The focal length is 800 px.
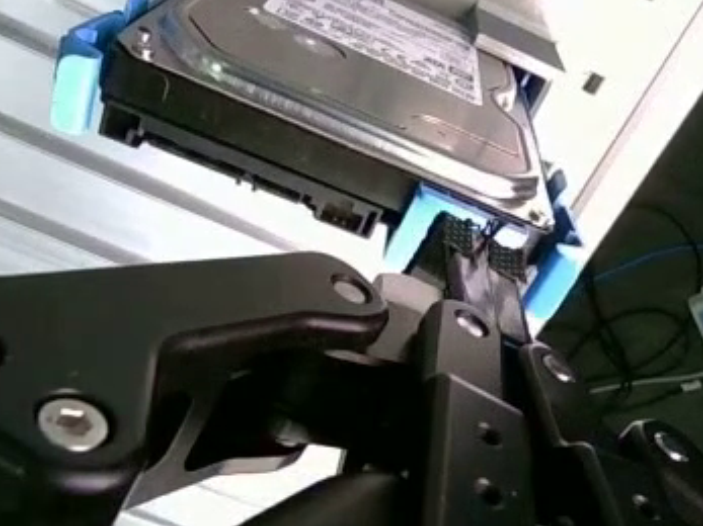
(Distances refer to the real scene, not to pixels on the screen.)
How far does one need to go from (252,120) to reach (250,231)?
19.1 cm

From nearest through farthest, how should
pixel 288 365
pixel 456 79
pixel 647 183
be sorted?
pixel 288 365 → pixel 456 79 → pixel 647 183

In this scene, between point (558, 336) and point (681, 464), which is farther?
point (558, 336)

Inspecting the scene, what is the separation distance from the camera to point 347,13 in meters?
0.236

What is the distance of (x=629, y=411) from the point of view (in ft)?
4.493

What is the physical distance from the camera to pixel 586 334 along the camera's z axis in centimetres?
131.4

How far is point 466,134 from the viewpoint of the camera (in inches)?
7.51

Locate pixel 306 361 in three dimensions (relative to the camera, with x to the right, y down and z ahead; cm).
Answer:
(-0.6, 1.3, 10.8)

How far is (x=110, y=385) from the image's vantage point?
79 millimetres

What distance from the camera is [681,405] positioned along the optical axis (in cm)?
135.0

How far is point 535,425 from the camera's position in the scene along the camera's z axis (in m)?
0.111

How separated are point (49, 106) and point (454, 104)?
0.201 meters

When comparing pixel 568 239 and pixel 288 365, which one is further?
pixel 568 239

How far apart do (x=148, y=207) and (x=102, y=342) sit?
0.926 feet

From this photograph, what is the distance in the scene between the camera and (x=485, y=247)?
0.168 metres

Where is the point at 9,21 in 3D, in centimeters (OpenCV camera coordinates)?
(-13.0, -9.2, 32.5)

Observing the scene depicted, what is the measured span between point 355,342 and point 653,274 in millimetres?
1232

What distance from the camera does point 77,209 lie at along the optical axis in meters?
0.361

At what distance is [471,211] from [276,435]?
3.23 inches

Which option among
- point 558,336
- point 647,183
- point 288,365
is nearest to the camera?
point 288,365

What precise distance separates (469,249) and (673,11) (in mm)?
188

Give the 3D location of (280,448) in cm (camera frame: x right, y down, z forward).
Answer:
(-0.9, 2.5, 10.7)
